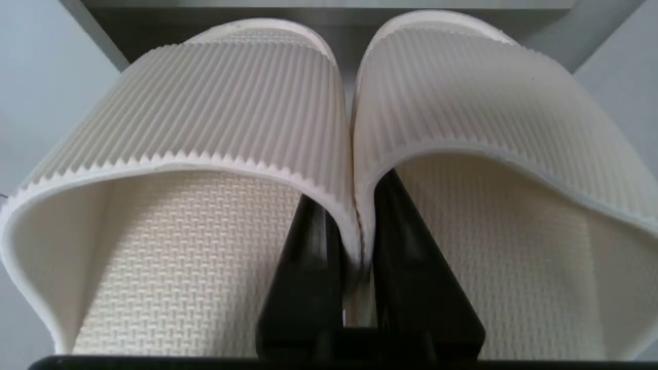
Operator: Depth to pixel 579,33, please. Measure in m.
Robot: Approximately 0.194 meters.
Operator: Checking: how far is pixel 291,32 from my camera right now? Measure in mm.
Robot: I'd estimate 151 millimeters.
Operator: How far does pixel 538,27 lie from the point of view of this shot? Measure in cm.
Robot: I'd say 21.5 centimeters.
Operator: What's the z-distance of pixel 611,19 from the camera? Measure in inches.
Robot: Maybe 6.9 inches.
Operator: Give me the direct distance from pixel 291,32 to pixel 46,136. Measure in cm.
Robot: My estimate is 19.2 centimeters.
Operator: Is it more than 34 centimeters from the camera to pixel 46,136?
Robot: no
